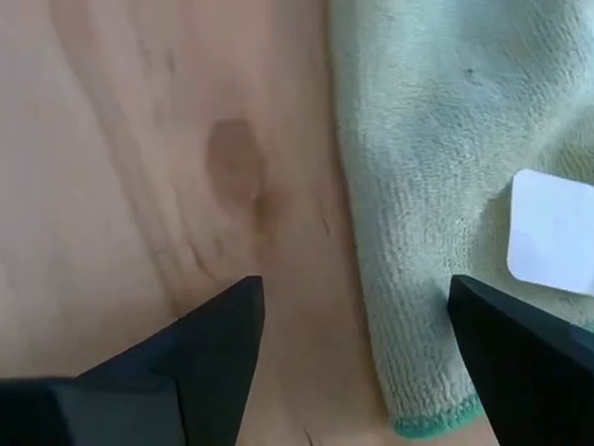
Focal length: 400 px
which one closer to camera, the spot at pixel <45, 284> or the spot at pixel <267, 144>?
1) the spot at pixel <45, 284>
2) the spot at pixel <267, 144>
1
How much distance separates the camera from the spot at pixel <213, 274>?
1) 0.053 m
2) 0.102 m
2
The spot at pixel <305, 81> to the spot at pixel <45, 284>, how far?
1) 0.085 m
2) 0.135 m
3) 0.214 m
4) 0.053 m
1
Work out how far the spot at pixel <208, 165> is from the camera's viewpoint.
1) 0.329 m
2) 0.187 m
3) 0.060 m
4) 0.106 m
4
